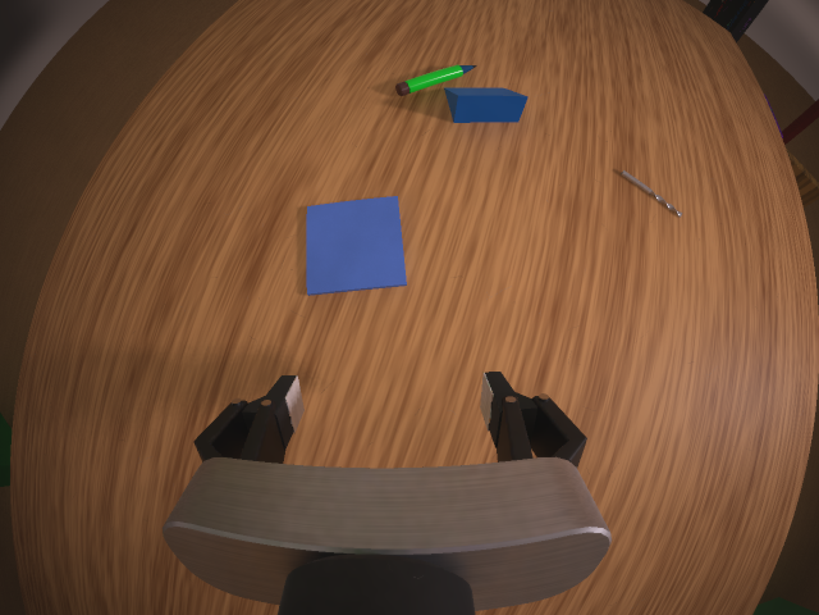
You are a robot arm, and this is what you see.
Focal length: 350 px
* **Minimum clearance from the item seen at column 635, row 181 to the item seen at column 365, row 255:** 20.7 centimetres
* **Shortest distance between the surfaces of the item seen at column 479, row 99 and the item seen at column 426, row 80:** 0.6 centimetres
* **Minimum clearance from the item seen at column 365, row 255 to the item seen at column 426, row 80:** 11.1 centimetres
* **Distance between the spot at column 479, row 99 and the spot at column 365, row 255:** 15.9 centimetres
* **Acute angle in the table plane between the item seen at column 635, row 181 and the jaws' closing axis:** 31°
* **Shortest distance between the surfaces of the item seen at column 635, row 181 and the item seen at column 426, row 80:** 17.4 centimetres
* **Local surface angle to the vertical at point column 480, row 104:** 0°
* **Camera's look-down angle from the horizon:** 77°
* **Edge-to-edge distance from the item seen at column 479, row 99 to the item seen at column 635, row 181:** 10.7 centimetres
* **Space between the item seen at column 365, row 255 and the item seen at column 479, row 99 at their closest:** 9.3 centimetres
